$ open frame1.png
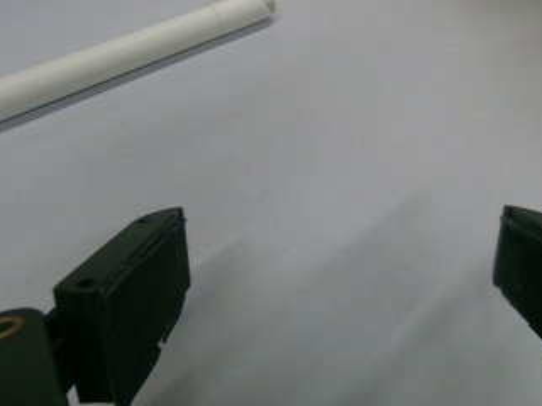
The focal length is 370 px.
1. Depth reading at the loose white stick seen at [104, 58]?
It's about 5.7 in away.
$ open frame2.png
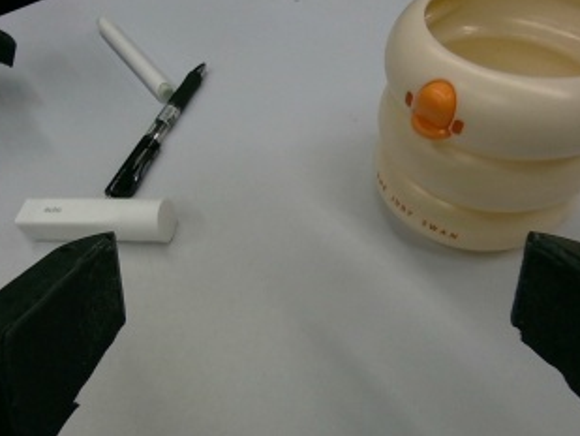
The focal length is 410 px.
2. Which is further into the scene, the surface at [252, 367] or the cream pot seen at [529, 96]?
Looks like the surface at [252, 367].
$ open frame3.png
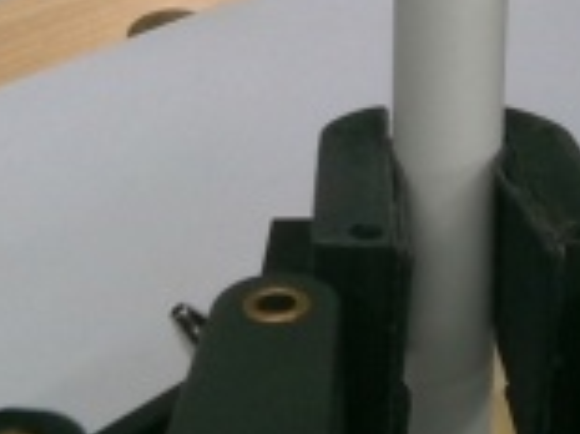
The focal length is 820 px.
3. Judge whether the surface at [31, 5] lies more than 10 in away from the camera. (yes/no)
yes
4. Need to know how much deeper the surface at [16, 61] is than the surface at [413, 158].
The gap is 13.0 in.
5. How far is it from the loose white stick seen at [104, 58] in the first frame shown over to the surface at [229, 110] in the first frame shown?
roughly 2.0 in
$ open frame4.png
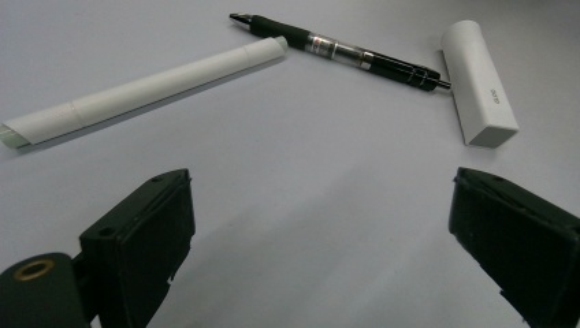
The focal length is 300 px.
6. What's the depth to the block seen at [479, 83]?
6.6 in or so.
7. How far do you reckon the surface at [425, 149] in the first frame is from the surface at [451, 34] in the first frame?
About 2.8 in.
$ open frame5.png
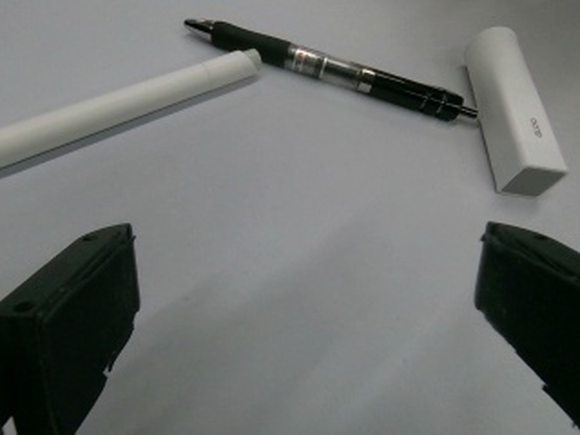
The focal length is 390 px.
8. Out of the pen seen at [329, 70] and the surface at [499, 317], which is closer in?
Pretty sure it's the surface at [499, 317].
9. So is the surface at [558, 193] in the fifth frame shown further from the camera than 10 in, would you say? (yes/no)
no
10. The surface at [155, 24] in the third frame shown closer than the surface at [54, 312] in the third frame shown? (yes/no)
no
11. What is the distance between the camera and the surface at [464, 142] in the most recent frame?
The camera is 7.4 in from the surface at [464, 142] in the most recent frame.
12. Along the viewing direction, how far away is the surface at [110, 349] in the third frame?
It's roughly 11.5 in from the lens.
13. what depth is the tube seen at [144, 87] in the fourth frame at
Estimated at 5.8 in.
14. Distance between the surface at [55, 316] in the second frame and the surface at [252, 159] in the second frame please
About 8.1 in.
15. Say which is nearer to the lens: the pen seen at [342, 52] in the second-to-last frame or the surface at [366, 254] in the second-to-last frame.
The closer one is the surface at [366, 254] in the second-to-last frame.
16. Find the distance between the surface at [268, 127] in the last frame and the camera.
6.8 in.
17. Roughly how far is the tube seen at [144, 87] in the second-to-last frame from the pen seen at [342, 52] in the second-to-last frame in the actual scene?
Approximately 4.6 in.
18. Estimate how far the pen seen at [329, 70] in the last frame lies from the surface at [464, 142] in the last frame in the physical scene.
Around 2.8 in, point to point.
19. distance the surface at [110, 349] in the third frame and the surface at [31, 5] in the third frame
Estimated: 9.6 in.
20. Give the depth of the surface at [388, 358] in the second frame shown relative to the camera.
7.3 in from the camera.
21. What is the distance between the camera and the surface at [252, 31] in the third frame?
About 16.4 in.
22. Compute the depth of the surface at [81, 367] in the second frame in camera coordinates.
Approximately 2.9 in.
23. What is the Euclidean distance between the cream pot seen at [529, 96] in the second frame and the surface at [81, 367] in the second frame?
roughly 6.0 in
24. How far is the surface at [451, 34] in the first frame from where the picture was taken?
The surface at [451, 34] in the first frame sits about 6.7 in away.
